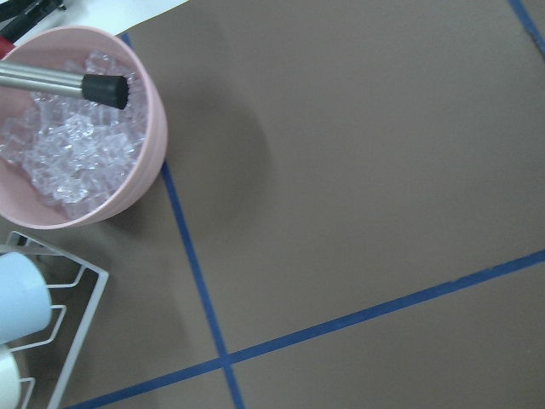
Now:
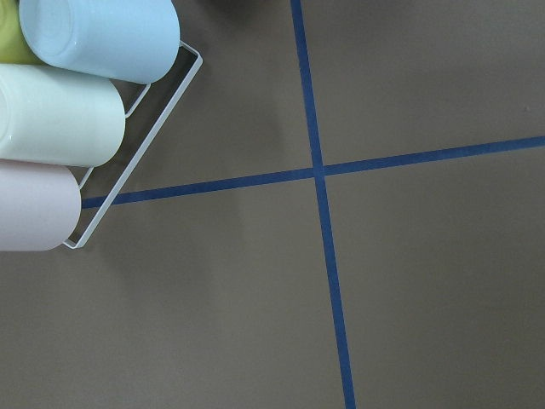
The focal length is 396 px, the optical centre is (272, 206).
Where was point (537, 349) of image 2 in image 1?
out of view
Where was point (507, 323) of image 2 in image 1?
out of view
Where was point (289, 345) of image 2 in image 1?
out of view
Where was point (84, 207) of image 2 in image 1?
out of view
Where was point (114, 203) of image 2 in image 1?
out of view
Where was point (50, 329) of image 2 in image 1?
out of view
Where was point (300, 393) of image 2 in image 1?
out of view
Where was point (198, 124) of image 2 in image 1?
[109, 334]
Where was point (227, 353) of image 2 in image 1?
out of view
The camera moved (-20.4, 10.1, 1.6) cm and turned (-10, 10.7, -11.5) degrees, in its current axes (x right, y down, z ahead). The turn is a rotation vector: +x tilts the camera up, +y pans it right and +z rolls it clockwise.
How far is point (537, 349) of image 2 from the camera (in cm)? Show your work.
Same point in image 1: out of view, so can't triangulate
Estimated depth ≈ 37.8 cm
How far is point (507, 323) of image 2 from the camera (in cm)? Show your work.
Same point in image 1: out of view, so can't triangulate
Estimated depth ≈ 38.0 cm
